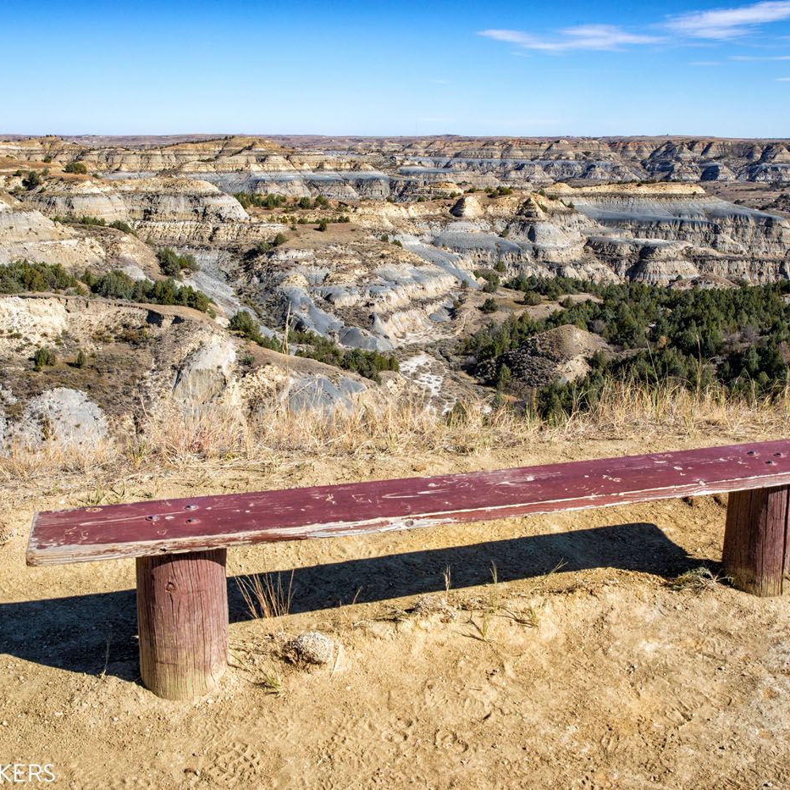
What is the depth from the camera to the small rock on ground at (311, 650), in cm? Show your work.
Edge pixels: (286, 649), (336, 649)
Actual span across the view ≈ 21.6 cm
Apparent span = 336 - 286 = 50 px
Focal length ≈ 810 px
Depth = focal length · actual span / apparent span = 810 · 21.6 / 50 = 349.9 cm
